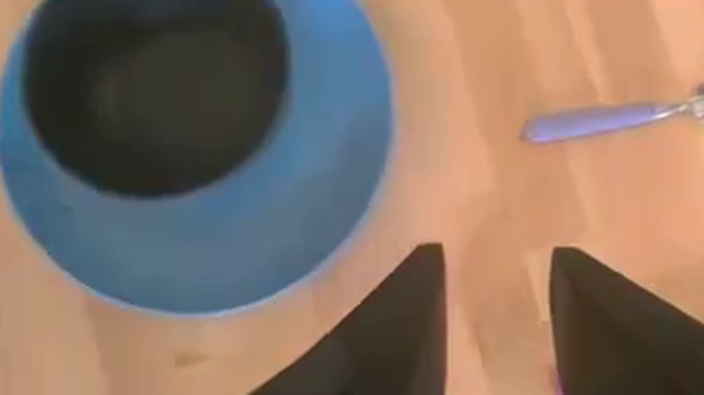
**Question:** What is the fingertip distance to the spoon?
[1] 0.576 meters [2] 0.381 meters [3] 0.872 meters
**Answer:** 2

